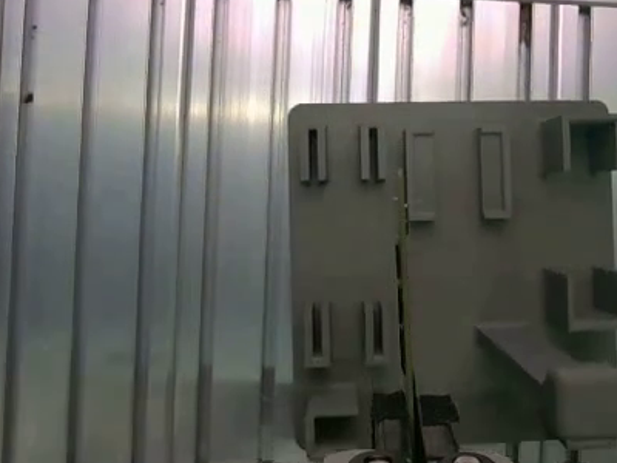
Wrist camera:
Depth of the grey holder plate @ (465, 253) from the viewer, in inches?
14.9 inches
the depth at the surface at (284, 30), in inches?
15.5 inches
What is the depth value of the surface at (426, 385), in inches?
15.1 inches
Tell me the distance from the viewpoint to the surface at (391, 139). Report lengths in inches.
14.8 inches
How far would I have to move to get from the surface at (53, 253) to the grey holder plate @ (465, 253) in a straight line, in inches?
10.2 inches
Is the surface at (133, 261) more distant from the camera than 37 inches?
Nope
Give me the range from the camera to the surface at (491, 116). Report lengths in inches.
14.8 inches
distance from camera to the surface at (614, 266), in inches?
14.8 inches
